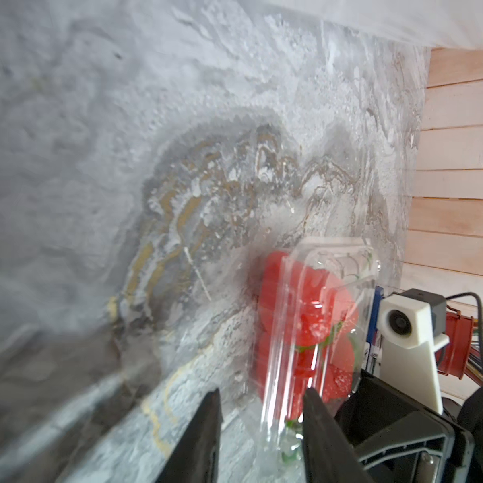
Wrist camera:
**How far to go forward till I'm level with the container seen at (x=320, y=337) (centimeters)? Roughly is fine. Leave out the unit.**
4

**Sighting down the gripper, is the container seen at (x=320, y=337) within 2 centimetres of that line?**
No

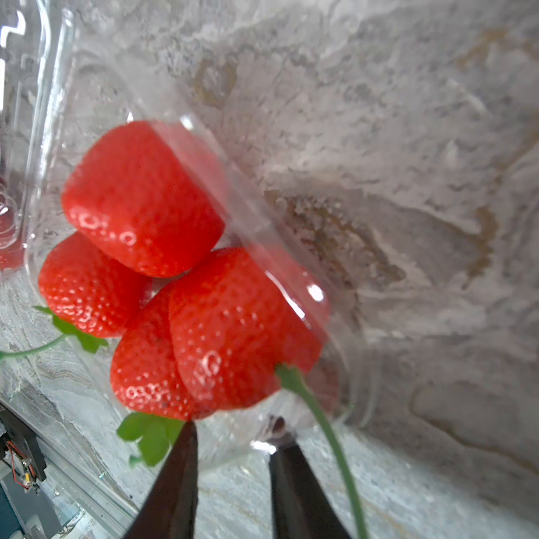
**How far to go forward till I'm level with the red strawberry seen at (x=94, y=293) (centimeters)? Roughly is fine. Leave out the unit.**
2

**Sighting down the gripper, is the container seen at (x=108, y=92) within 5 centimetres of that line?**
No

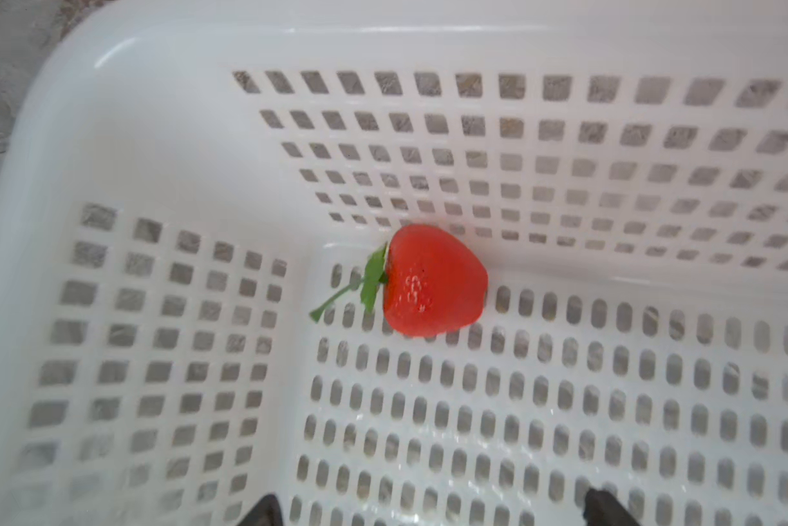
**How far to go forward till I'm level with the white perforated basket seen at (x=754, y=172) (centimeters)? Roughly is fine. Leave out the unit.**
5

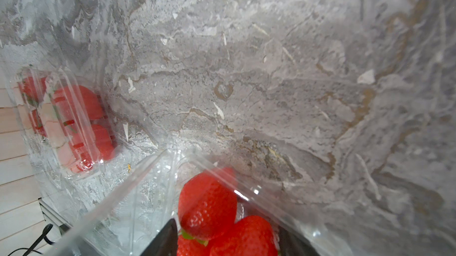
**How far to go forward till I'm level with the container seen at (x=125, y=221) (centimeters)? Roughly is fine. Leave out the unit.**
9

